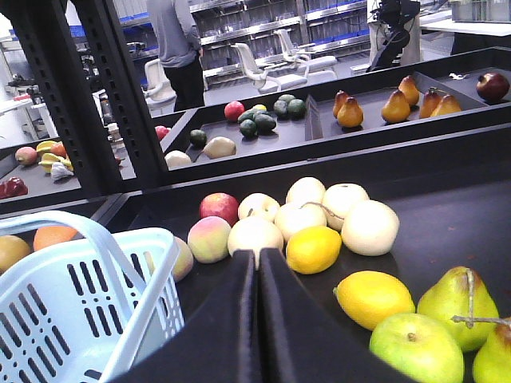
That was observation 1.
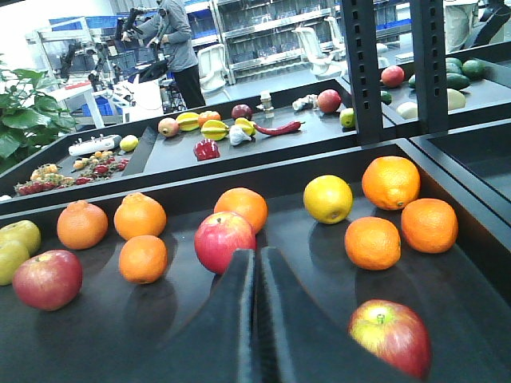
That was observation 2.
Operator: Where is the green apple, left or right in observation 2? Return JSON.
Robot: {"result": "left"}
